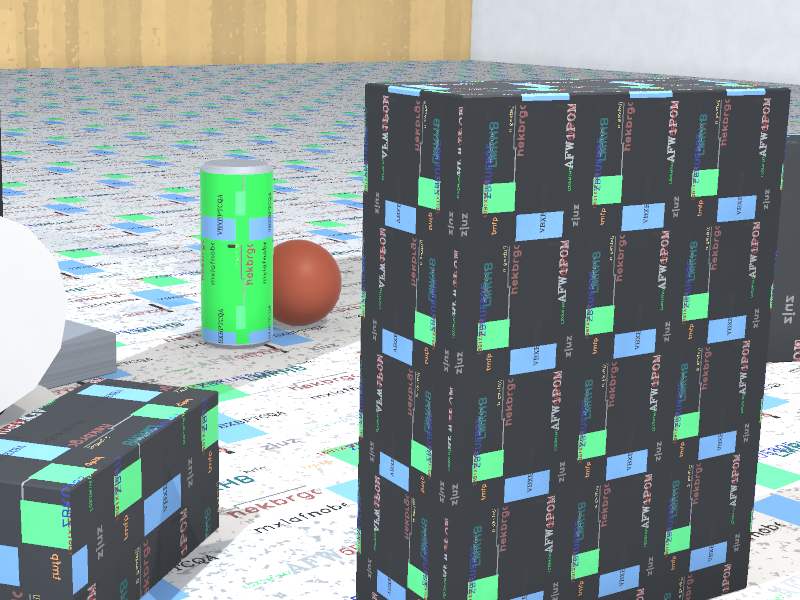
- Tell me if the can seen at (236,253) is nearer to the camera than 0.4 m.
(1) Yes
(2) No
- (2)
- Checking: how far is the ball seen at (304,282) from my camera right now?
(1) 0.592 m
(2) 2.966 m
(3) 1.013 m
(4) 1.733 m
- (3)
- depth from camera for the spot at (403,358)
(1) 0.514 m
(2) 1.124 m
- (1)
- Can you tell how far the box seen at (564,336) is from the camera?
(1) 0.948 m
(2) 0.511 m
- (2)
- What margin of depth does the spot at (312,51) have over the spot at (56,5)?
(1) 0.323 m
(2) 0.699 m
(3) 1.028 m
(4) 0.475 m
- (2)
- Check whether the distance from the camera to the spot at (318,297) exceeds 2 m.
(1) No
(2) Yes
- (1)
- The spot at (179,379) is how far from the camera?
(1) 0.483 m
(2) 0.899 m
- (2)
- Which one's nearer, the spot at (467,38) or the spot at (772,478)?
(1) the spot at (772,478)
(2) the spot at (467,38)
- (1)
